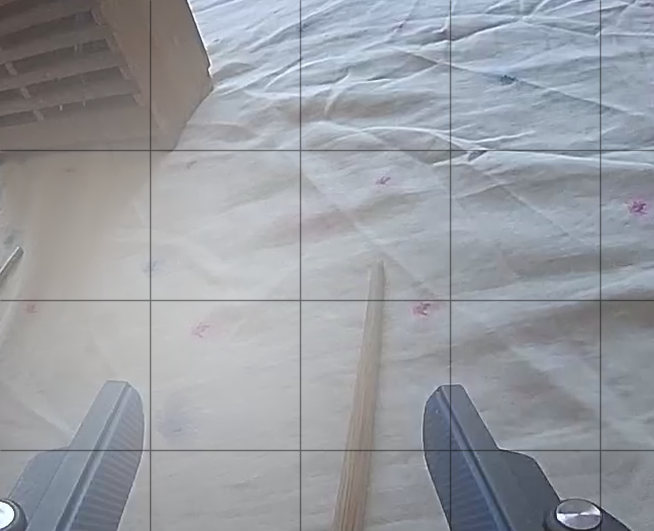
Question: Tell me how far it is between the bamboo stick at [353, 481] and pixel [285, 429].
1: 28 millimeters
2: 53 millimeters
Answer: 1

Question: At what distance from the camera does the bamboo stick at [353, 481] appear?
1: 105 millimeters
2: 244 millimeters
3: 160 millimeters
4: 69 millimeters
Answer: 3

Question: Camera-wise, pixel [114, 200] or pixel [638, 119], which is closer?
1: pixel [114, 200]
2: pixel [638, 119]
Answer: 2

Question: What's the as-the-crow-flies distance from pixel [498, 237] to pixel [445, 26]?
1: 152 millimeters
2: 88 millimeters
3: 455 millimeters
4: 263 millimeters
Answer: 1

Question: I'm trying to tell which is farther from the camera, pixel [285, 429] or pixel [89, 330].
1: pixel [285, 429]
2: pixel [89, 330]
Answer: 2

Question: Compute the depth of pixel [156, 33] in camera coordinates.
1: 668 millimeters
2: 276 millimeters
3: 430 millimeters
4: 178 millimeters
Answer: 2

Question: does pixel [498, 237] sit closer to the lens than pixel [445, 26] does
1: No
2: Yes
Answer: 2

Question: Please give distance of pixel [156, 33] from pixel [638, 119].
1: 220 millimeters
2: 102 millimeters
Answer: 1

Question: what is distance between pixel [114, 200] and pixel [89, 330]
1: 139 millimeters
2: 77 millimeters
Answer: 2

